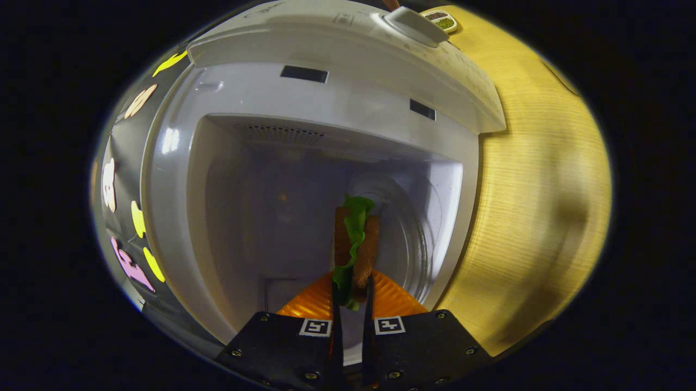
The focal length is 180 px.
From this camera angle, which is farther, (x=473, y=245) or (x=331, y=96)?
(x=473, y=245)

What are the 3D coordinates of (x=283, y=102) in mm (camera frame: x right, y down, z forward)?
(-30, -49, 62)

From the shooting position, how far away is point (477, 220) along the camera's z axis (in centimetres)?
15.5

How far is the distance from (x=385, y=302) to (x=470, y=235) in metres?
0.141

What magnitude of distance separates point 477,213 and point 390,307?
0.152m

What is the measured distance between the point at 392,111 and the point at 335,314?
0.132 metres

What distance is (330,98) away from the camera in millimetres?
69

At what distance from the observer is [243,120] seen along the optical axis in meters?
0.064

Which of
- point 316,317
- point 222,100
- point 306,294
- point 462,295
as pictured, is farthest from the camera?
point 462,295

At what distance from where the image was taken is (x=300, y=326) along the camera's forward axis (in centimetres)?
5.7

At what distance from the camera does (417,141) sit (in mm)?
95

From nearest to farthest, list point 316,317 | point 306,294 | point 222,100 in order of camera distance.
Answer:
1. point 222,100
2. point 316,317
3. point 306,294

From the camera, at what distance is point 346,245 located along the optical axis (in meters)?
0.126

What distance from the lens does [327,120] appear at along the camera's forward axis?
0.073 metres

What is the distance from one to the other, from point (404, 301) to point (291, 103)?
0.134 metres

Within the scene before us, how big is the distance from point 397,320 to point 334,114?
117 mm

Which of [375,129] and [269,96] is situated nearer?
[269,96]

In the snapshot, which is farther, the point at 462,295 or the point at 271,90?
the point at 462,295

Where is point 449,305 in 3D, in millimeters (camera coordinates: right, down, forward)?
(139, 167, 166)

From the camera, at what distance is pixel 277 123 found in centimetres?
7.2

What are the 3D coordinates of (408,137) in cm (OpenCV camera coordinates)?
(3.4, -4.1, 9.2)

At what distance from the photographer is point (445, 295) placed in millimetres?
177
